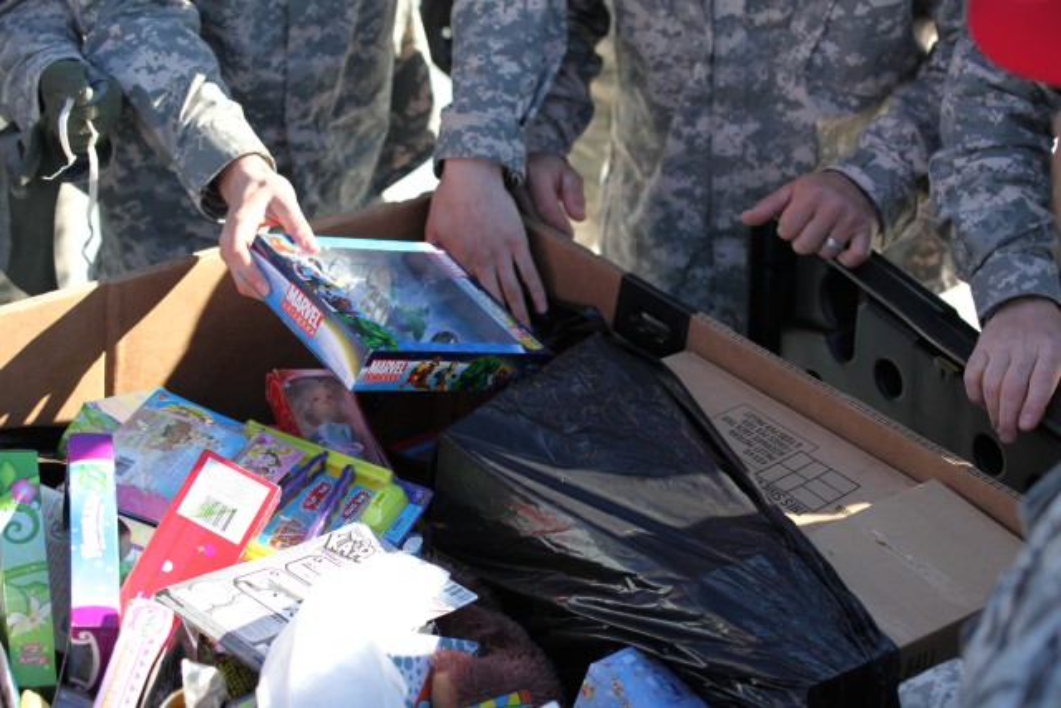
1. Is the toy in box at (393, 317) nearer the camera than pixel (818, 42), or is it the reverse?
The toy in box at (393, 317).
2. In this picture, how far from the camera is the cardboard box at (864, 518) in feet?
7.1 feet.
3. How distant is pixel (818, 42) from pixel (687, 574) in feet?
3.3 feet.
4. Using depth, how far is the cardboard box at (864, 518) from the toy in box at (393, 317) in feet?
2.0 feet.
